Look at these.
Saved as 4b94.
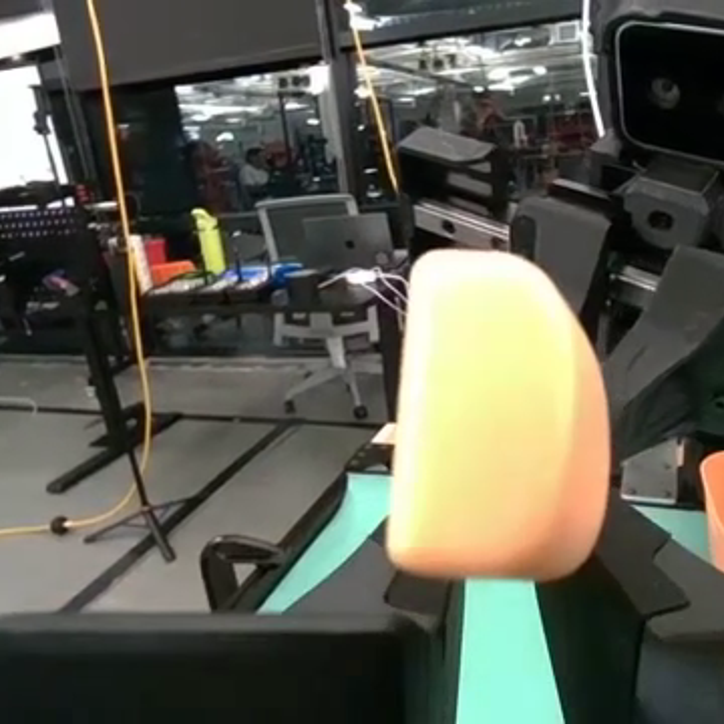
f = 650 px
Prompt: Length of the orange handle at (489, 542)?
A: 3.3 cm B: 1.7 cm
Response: A

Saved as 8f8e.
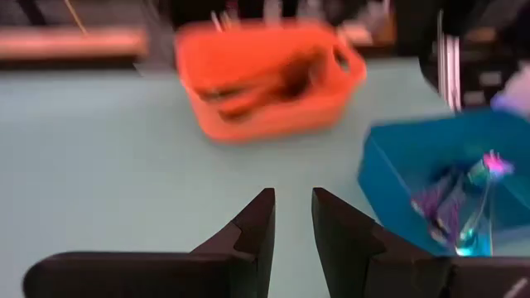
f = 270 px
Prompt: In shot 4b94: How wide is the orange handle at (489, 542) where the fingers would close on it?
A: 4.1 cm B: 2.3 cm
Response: B

